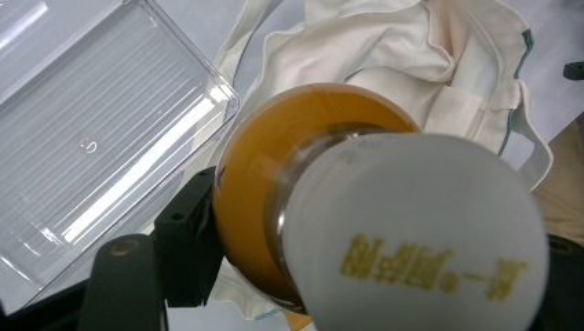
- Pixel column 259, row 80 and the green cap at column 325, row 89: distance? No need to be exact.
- This photo doesn't show any green cap.
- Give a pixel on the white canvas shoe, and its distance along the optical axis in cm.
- This photo doesn't show any white canvas shoe.
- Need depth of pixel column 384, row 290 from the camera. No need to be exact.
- 5 cm from the camera.
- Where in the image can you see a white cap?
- column 413, row 228
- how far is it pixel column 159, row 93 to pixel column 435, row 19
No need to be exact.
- Roughly 27 cm.
